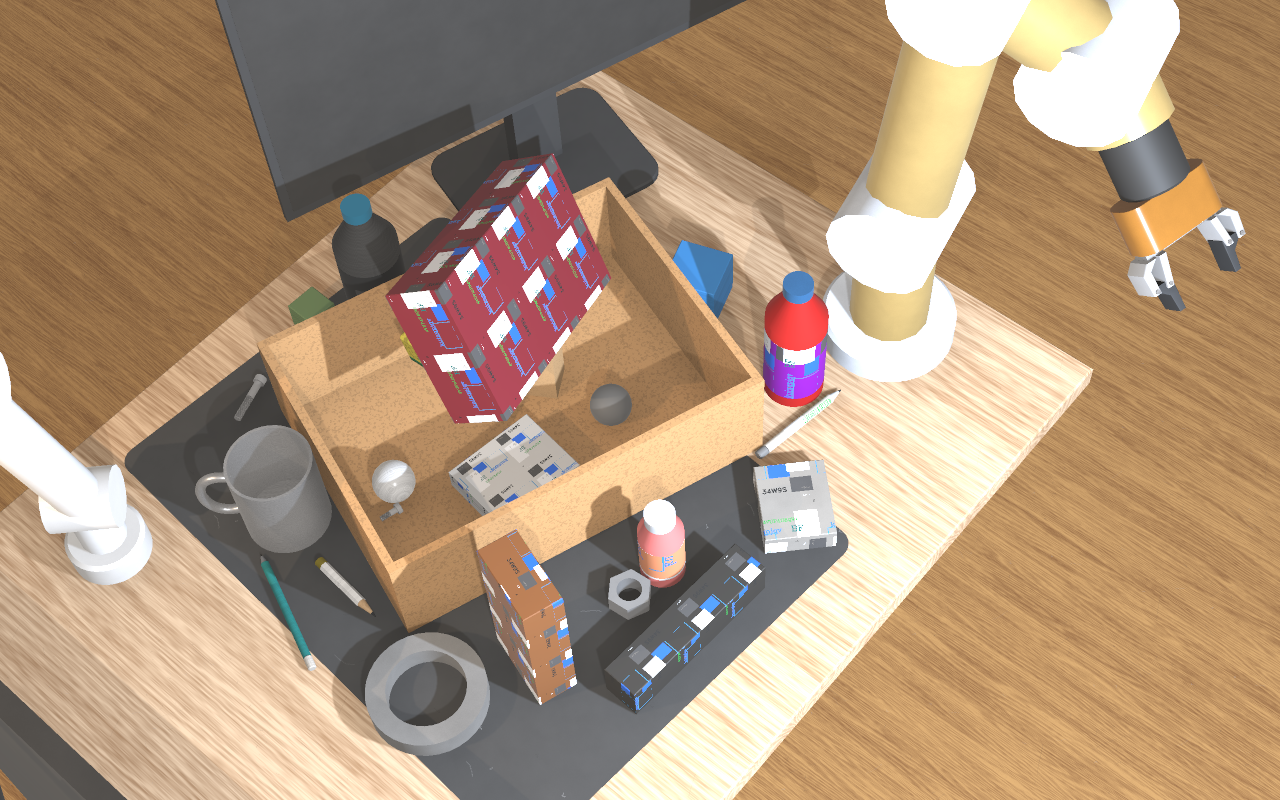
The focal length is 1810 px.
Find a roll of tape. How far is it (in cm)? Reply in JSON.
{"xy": [444, 730], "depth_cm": 164.3}
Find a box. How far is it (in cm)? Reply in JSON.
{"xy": [528, 616], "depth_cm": 153.7}
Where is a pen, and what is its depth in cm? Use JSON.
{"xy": [288, 614], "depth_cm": 173.3}
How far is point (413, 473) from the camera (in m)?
1.789
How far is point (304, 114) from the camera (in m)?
1.760
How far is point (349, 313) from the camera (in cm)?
180.2
